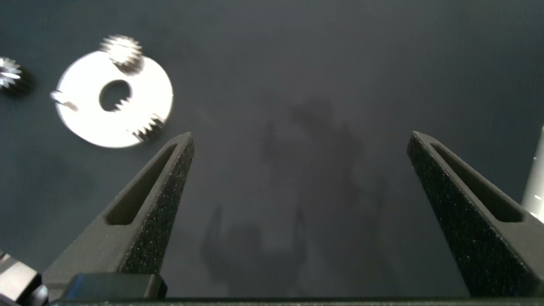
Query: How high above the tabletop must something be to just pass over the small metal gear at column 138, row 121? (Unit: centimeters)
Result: 2.8 cm
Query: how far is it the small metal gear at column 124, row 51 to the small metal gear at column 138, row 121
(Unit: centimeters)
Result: 8.9 cm
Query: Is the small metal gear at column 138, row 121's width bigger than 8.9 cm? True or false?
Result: false
